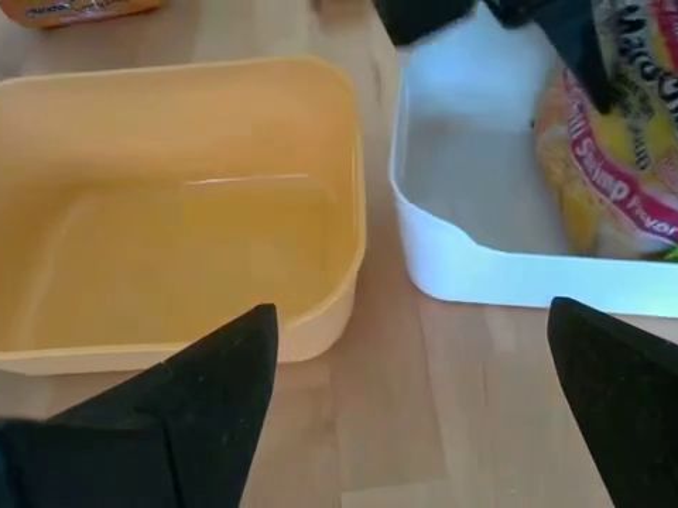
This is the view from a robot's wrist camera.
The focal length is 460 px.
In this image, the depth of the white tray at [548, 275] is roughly one hundred ninety millimetres.
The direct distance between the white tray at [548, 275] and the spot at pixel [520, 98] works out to one hundred thirty-nine millimetres.
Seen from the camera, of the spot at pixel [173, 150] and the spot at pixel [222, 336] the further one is the spot at pixel [173, 150].
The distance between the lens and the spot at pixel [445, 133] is two hundred ninety-seven millimetres.
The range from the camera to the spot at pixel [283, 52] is three hundred seventy-one millimetres.
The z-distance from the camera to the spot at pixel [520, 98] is two hundred seventy-eight millimetres.
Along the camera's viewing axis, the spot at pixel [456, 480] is one hundred ninety-five millimetres out.
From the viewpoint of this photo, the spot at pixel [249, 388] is eighty-nine millimetres away.
